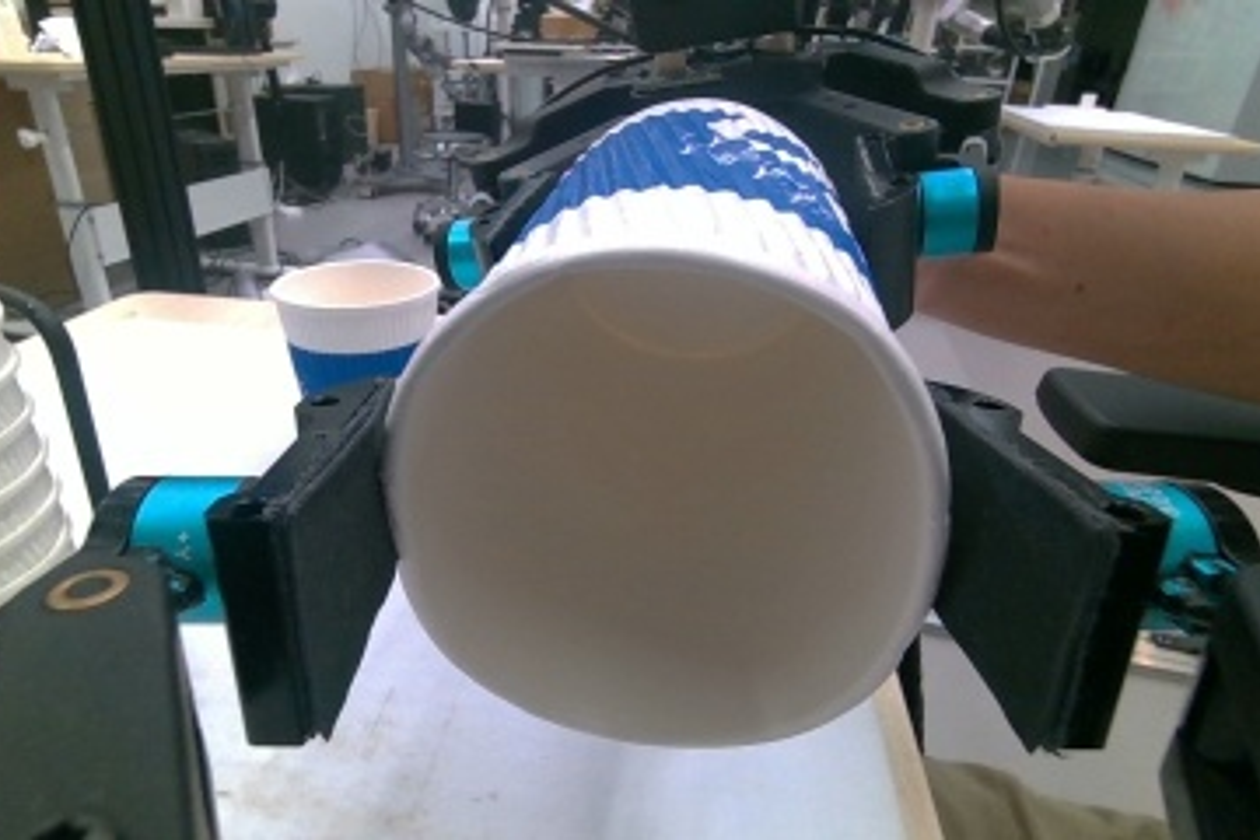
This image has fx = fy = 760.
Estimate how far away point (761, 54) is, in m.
0.188
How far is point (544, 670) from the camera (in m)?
0.092
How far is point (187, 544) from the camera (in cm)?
7.7
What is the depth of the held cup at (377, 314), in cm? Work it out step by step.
True span: about 7.0 cm
Edge pixels: (285, 337), (434, 300)
Apparent span = sqrt((434 - 285)^2 + (337 - 300)^2) = 154 px
Depth = focal length * true span / apparent span = 760 * 7.0 / 154 = 34.5 cm
